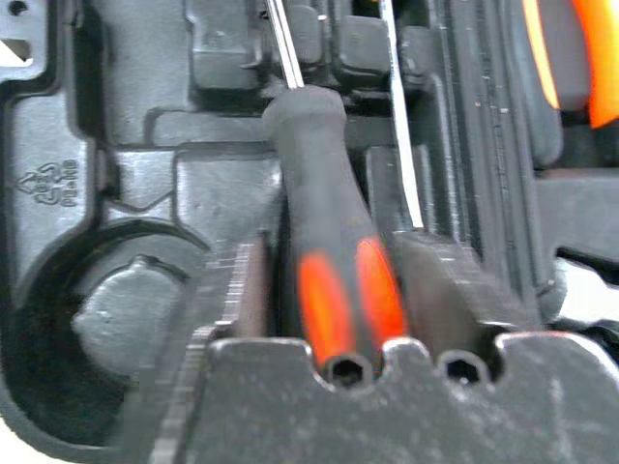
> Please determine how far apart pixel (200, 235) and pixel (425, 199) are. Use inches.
About 3 inches
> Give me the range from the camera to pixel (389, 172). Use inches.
About 5 inches
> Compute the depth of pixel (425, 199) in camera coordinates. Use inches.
About 5 inches
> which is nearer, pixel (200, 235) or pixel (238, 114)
Pixel (200, 235)
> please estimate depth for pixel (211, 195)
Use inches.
About 4 inches
